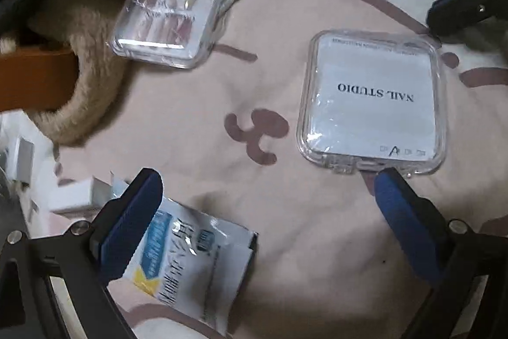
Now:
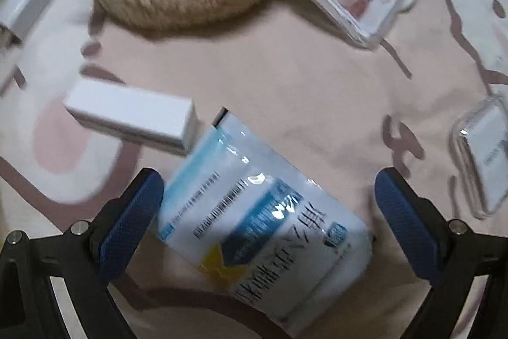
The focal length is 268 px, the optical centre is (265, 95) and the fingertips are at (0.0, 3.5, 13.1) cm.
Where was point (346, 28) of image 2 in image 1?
[171, 64]
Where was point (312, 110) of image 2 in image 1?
[169, 144]
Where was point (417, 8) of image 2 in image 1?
out of view
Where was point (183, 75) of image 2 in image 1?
[98, 160]
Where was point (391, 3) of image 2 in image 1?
[210, 7]
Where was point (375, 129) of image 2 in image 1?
[221, 133]
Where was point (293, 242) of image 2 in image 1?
[177, 253]
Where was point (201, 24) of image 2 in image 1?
[98, 120]
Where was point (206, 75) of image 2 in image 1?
[108, 154]
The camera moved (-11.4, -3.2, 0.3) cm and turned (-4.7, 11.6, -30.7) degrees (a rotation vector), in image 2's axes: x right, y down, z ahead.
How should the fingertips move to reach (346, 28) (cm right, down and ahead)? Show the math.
Same point in image 1: (171, 64)
Lens distortion: small
With the camera's turn undone = (171, 64) rotated by (4.7, -11.6, 30.7) degrees = (144, -25)
Disparity in x = 144 - 346 = -202 px
Pixels from centre = 144 - 265 = -121 px
Depth = (focal length × move right - pixels from centre × move ahead) / disparity = (268 × (-11.4) - (-121) × 0.3) / (-202) = (-3055.2 - (-36.3)) / (-202) = -3018.9 / (-202) = 14.9 cm
Right of the camera ≈ 4.8 cm
Down from the camera ≈ -4.0 cm
Offset = (right, down, depth) - fingertips = (4.8, -4.0, 14.9) - (0.0, 3.5, 13.1) = (4.8, -7.5, 1.8) cm
If I closed now, would that point be between the fingertips? no
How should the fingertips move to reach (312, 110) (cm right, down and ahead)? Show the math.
Same point in image 1: (169, 144)
Lens distortion: small
With the camera's turn undone = (169, 144) rotated by (4.7, -11.6, 30.7) degrees = (98, 50)
Disparity in x = 98 - 312 = -214 px
Pixels from centre = 98 - 265 = -167 px
Depth = (focal length × move right - pixels from centre × move ahead) / disparity = (268 × (-11.4) - (-167) × 0.3) / (-214) = (-3055.2 - (-50.1)) / (-214) = -3005.1 / (-214) = 14.0 cm
Right of the camera = (x - centre x) × depth / focal length = (312 - 265) × 14.0 / 268 = 2.5 cm
Down from the camera = (y - centre y) × depth / focal length = (110 - 95) × 14.0 / 268 = 0.8 cm
Offset = (right, down, depth) - fingertips = (2.5, 0.8, 14.0) - (0.0, 3.5, 13.1) = (2.5, -2.7, 0.9) cm
If I closed now, would that point be between the fingertips? no
